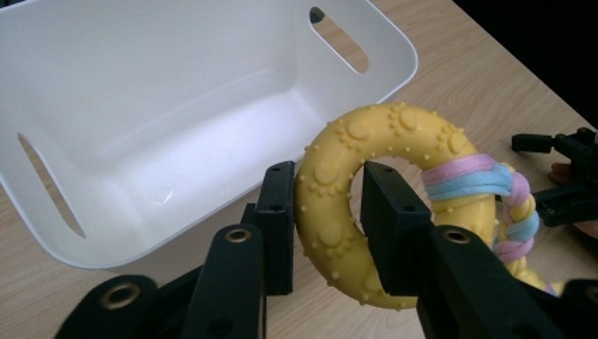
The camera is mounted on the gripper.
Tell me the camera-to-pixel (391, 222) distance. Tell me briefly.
Around 0.076 meters.
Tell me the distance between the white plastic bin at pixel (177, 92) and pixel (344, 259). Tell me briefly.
Just about 0.284 meters.
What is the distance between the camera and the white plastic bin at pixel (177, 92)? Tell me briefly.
The camera is 0.315 meters from the white plastic bin at pixel (177, 92).
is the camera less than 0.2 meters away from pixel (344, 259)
yes
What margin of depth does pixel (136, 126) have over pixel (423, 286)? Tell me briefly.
My estimate is 0.234 meters.
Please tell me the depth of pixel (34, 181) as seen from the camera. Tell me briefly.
The camera is 0.173 meters from pixel (34, 181).
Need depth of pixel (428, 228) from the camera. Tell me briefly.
It's roughly 0.074 meters from the lens.
